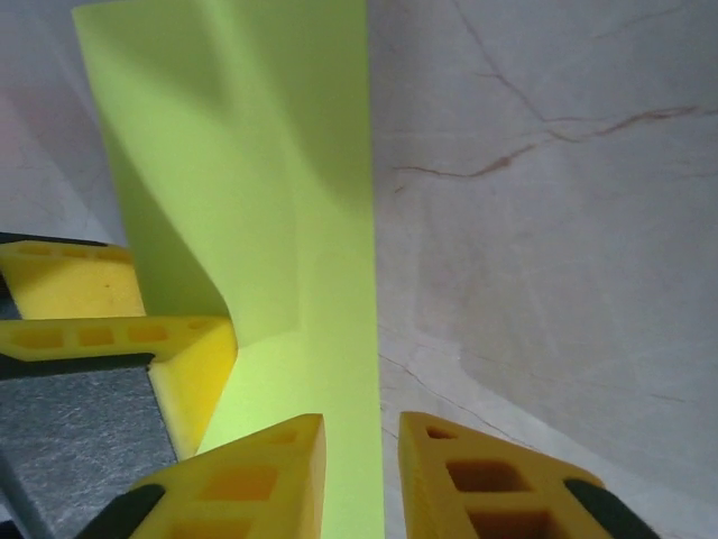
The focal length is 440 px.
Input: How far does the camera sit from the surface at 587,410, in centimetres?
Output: 8.7 cm
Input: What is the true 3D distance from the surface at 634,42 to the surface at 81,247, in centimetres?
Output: 17.3 cm
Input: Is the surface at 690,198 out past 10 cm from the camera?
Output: no
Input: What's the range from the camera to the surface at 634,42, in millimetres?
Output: 65 mm
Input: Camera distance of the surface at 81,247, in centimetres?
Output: 16.1 cm
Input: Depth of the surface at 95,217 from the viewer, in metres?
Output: 0.203 m
